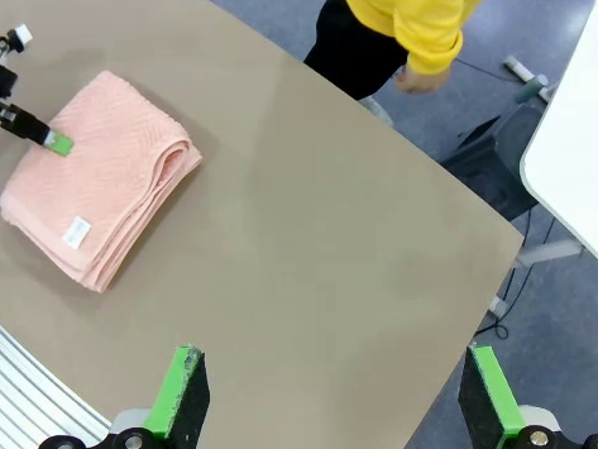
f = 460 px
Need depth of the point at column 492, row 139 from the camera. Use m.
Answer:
Around 1.292 metres.
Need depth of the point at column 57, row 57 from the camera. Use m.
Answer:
Around 0.646 metres.
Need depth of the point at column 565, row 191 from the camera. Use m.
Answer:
Around 0.741 metres.
